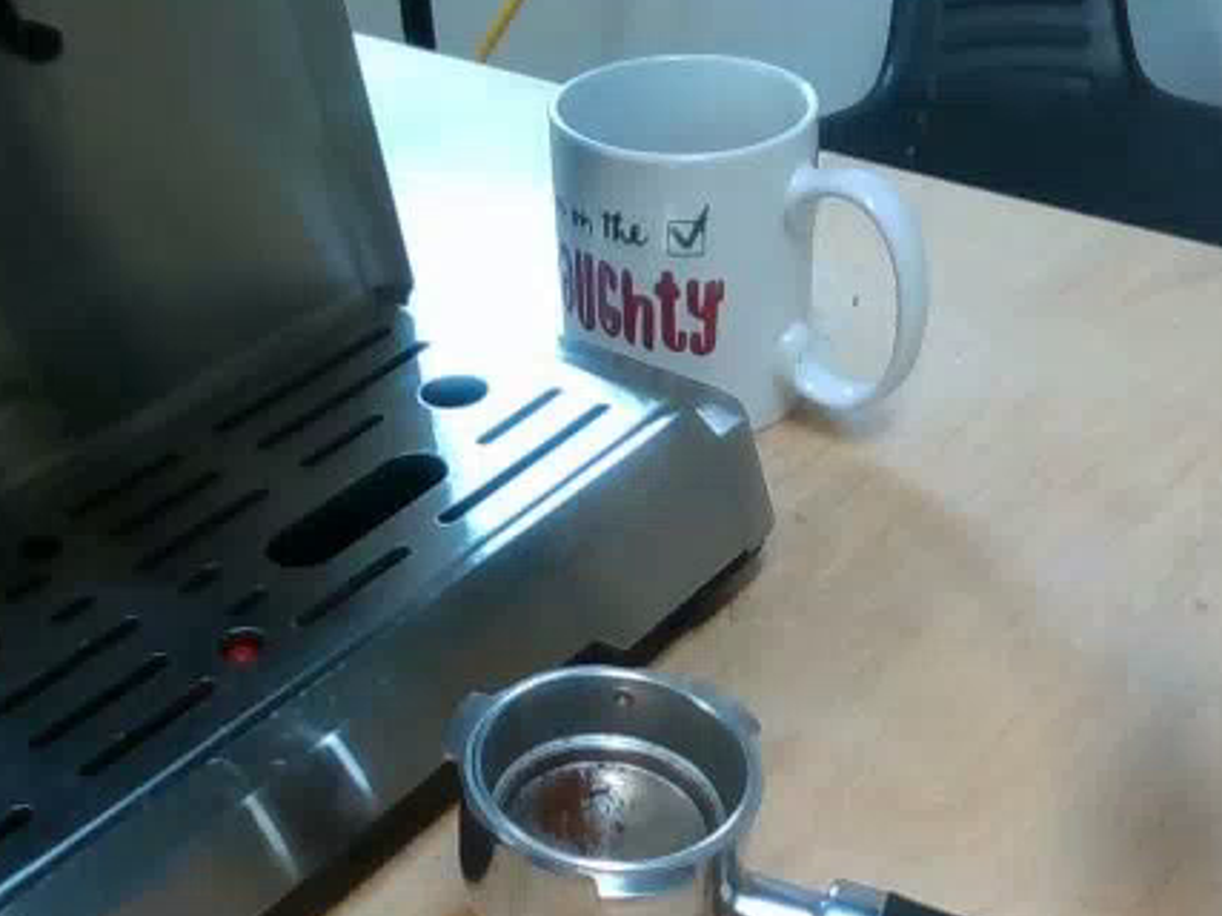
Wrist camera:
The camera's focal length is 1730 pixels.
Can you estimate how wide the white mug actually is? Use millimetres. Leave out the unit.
110
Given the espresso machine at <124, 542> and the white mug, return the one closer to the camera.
espresso machine
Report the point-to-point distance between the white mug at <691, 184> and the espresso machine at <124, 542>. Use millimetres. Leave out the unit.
192
